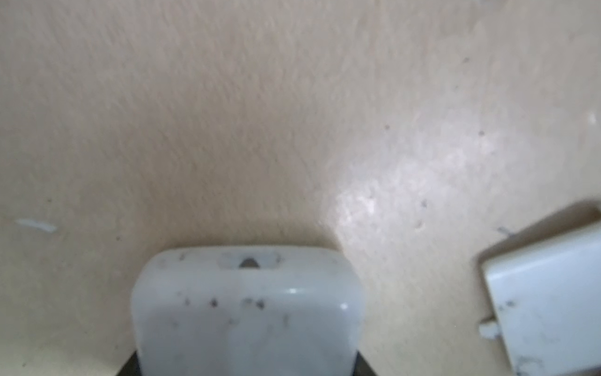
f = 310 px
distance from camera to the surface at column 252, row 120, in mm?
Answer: 66 mm
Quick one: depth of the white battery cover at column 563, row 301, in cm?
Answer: 9.0 cm
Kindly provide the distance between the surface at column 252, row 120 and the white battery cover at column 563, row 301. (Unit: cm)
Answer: 8.6 cm
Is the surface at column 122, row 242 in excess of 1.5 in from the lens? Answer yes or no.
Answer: Yes
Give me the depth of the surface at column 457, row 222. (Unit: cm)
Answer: 8.3 cm
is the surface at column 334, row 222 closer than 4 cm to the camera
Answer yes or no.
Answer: No
